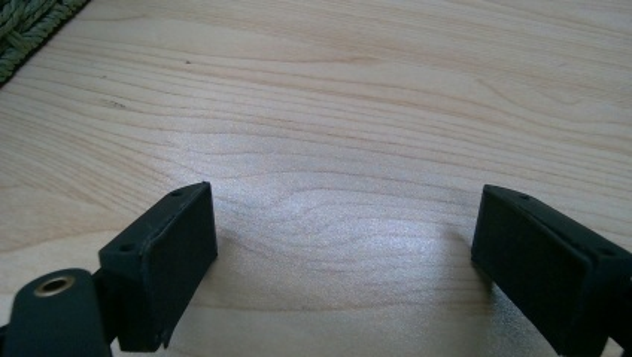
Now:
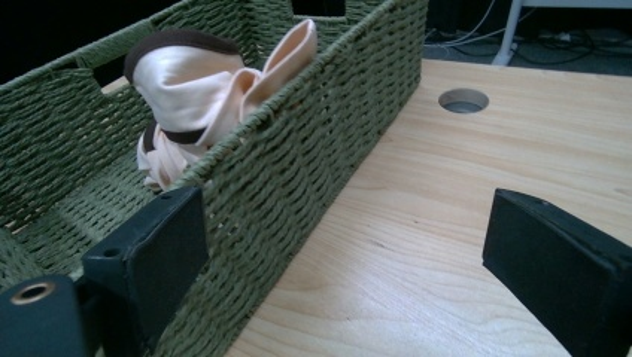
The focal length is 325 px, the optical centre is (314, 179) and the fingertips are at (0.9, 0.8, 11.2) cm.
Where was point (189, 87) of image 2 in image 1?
out of view
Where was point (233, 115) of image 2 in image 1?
out of view
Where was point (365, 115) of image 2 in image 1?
out of view
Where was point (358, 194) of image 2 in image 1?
[94, 29]
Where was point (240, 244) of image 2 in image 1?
out of view
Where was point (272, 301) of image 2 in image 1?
out of view
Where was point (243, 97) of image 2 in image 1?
out of view
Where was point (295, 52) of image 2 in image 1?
out of view
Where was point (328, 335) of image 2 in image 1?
out of view
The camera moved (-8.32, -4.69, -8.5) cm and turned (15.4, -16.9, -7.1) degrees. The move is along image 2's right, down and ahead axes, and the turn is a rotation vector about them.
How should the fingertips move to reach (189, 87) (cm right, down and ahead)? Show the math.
In image 1: out of view, so can't triangulate
Depth ≈ 16.3 cm
Right of the camera = (x - centre x) × depth / focal length = (189 - 314) × 16.3 / 325 = -6.3 cm
Down from the camera = (y - centre y) × depth / focal length = (87 - 179) × 16.3 / 325 = -4.6 cm
Offset = (right, down, depth) - fingertips = (-6.3, -4.6, 16.3) - (0.9, 0.8, 11.2) = (-7.2, -5.4, 5.1) cm
Would closing now pinch that exact spot? no
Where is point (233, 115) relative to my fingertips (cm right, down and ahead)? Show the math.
In image 1: out of view, so can't triangulate
Depth ≈ 16.7 cm
Right of the camera = (x - centre x) × depth / focal length = (233 - 314) × 16.7 / 325 = -4.2 cm
Down from the camera = (y - centre y) × depth / focal length = (115 - 179) × 16.7 / 325 = -3.3 cm
Offset = (right, down, depth) - fingertips = (-4.2, -3.3, 16.7) - (0.9, 0.8, 11.2) = (-5.1, -4.1, 5.5) cm
Would closing now pinch that exact spot? no
